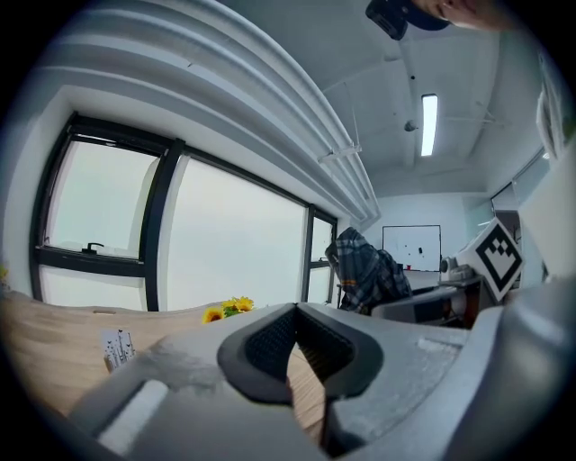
(1) Estimate the camera's range to the point at x=387, y=159. [meters] Number only.
Solution: 2.35
(2) The point at x=202, y=147 or the point at x=332, y=222, which one's closer?
Solution: point at x=202, y=147
(3) is the point at x=366, y=140 more distant from the lens than the point at x=269, y=261
Solution: Yep.
(4) How much extra distance from the camera does the point at x=397, y=225 have compared with the point at x=277, y=238 (meters)? Number only.
Solution: 0.95
(5) What's the distance between the point at x=202, y=147 and the point at x=366, y=140 (meters)? Number only.
Solution: 2.58
